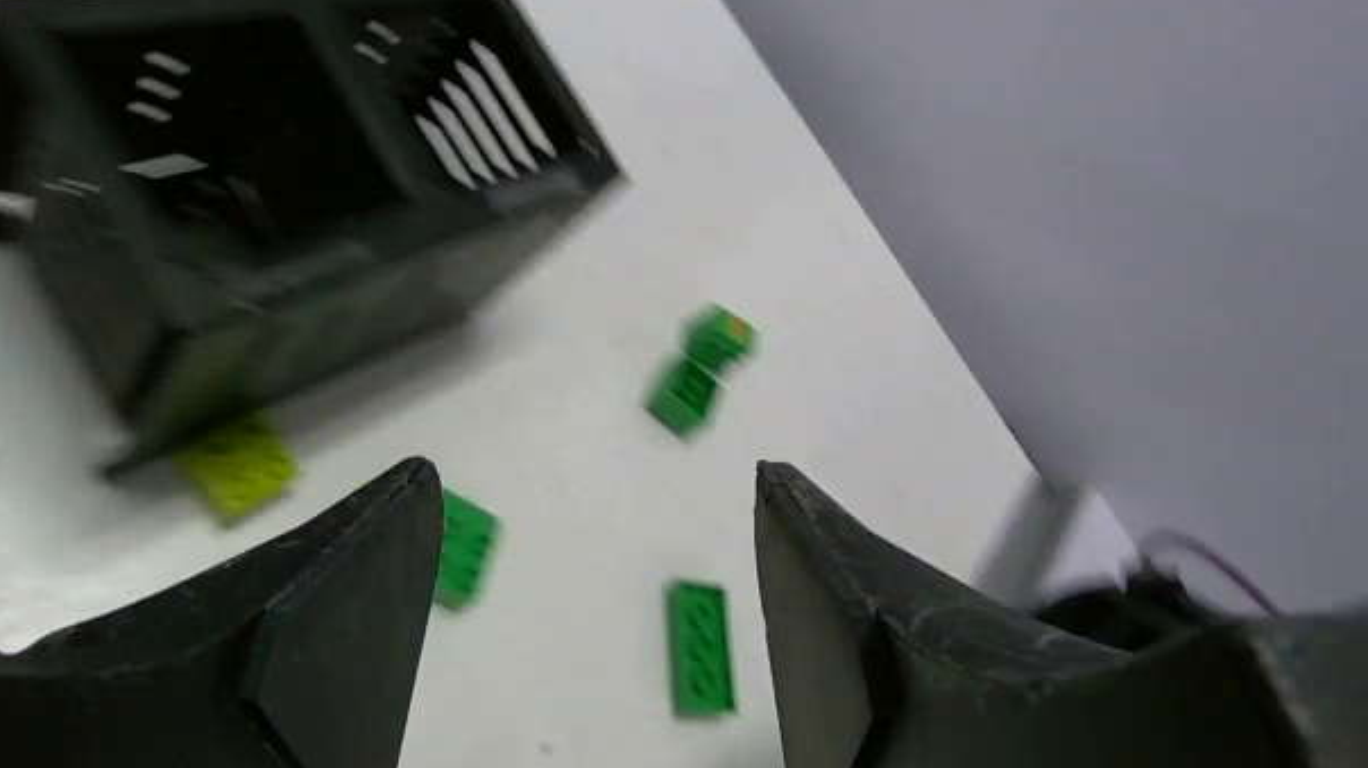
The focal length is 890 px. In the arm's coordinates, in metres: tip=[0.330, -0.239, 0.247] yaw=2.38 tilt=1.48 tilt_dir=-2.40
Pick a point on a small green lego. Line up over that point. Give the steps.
Small green lego: pixel (469, 528)
Spot straight below the gripper: (210, 715)
Error right in the picture ≈ 0.081 m
Error up in the picture ≈ 0.084 m
Picture right, in the arm's axes = (cos(yaw), sin(yaw)) = (cos(2.38), sin(2.38)) = (-0.724, 0.690)
Picture up, in the arm's axes = (-sin(yaw), cos(yaw)) = (-0.690, -0.724)
Move = error right · picture right + error up · picture up = 0.081 · (-0.724, 0.690) + 0.084 · (-0.690, -0.724) = (-0.117, -0.005) m
Target = tip + move = (0.330, -0.239) + (-0.117, -0.005) = (0.213, -0.244) m
Length of the move = √((-0.117)² + (-0.005)²) = 0.117 m
Lined up before the move (within 0.02 m)? 0.117 ≥ 0.02, so no
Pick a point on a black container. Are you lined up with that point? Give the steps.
Black container: pixel (284, 177)
Spot straight below the gripper: (210, 715)
Error right in the picture ≈ -0.038 m, after correcting for the viewing angle (in raw pixels, the point is right of the landing spot)
Error up in the picture ≈ 0.173 m
Picture right, in the arm's axes = (cos(yaw), sin(yaw)) = (cos(2.38), sin(2.38)) = (-0.724, 0.690)
Picture up, in the arm's axes = (-sin(yaw), cos(yaw)) = (-0.690, -0.724)
Move = error right · picture right + error up · picture up = -0.038 · (-0.724, 0.690) + 0.173 · (-0.690, -0.724) = (-0.092, -0.151) m
Target = tip + move = (0.330, -0.239) + (-0.092, -0.151) = (0.238, -0.390) m
Length of the move = √((-0.092)² + (-0.151)²) = 0.177 m
Lined up (within 0.02 m)? 0.177 ≥ 0.02, so no
